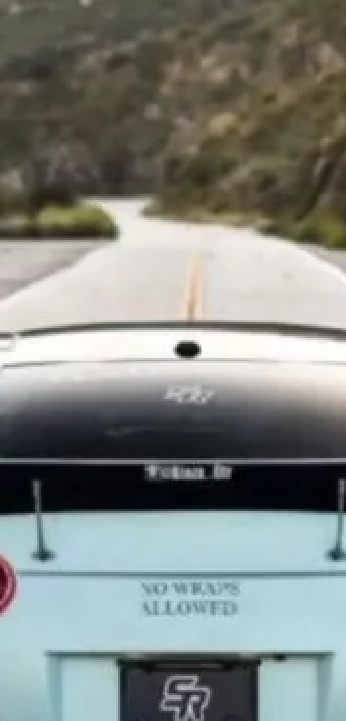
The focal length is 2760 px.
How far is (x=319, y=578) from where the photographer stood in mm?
6335

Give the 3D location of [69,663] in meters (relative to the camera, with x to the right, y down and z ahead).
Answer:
(-0.24, 0.69, 6.31)

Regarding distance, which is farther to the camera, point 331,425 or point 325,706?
point 331,425

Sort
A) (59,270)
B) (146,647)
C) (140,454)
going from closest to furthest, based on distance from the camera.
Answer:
(146,647)
(140,454)
(59,270)

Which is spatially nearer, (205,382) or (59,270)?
(205,382)

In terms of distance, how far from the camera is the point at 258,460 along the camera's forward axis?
22.1 ft

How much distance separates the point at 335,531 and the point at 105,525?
1.76ft

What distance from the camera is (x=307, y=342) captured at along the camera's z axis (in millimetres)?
8119

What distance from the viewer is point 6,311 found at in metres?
35.8

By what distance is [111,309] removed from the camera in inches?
1342

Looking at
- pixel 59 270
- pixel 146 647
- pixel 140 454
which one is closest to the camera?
pixel 146 647

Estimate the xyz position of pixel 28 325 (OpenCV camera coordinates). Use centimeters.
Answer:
(-162, -40, 3103)

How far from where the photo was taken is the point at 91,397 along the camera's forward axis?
7.58 m

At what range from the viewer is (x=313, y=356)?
7867 millimetres

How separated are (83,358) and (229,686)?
176 cm

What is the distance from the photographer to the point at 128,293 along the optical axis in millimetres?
38697

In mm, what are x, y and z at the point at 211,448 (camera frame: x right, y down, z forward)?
(103, 237, 7383)

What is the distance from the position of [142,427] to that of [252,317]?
2353cm

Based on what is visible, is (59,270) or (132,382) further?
(59,270)

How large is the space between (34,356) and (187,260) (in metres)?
48.7

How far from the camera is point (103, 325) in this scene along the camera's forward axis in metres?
8.48

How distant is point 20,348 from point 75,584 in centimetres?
180

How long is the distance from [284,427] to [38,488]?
3.78 ft
